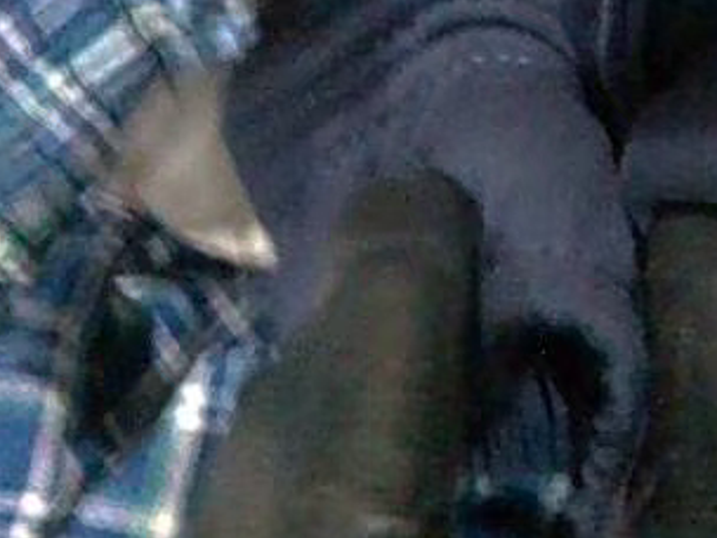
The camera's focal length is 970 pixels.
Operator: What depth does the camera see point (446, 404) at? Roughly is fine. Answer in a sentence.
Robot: The distance between the camera and point (446, 404) comes out to 6 centimetres.
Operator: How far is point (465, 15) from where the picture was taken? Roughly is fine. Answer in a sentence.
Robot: Point (465, 15) is at a depth of 12 centimetres.
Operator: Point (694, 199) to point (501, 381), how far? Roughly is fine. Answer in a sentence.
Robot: A string stretched from point (694, 199) to point (501, 381) would measure 2 centimetres.
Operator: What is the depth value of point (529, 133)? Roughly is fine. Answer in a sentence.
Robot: From where the picture was taken, point (529, 133) is about 9 centimetres away.
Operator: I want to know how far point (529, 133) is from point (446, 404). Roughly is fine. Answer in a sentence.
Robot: A straight line from point (529, 133) to point (446, 404) would be 4 centimetres long.
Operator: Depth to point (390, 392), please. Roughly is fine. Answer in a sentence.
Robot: From where the picture was taken, point (390, 392) is about 6 centimetres away.
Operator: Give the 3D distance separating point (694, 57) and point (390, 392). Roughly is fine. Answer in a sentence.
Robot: The segment joining point (694, 57) and point (390, 392) has a length of 5 centimetres.
